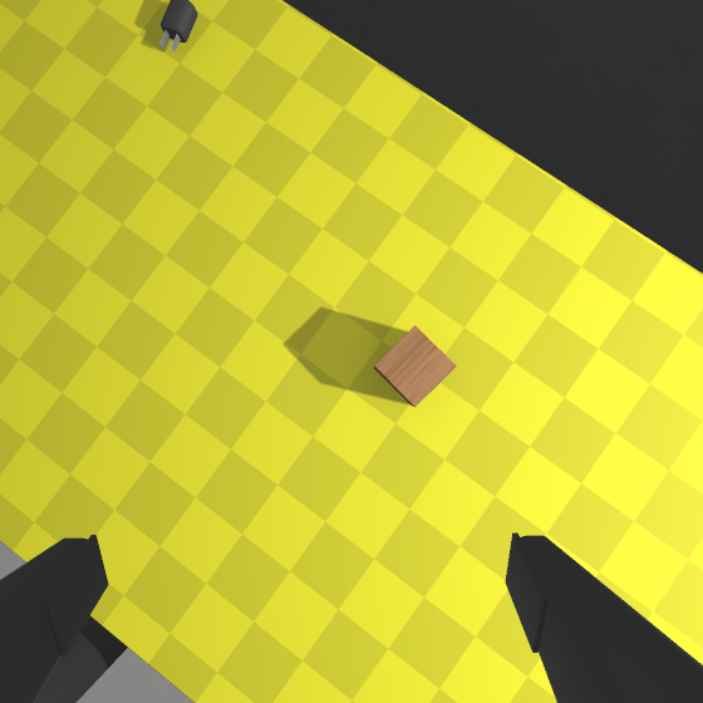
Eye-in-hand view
the cube side relative to gripper (left/right) - Right
closer to fingertips, point (75, 427) vs point (309, 412) - Point (309, 412)
point (193, 279) left-right offset from the fingertips - 14.7 cm to the left
depth of the cube - 38.2 cm
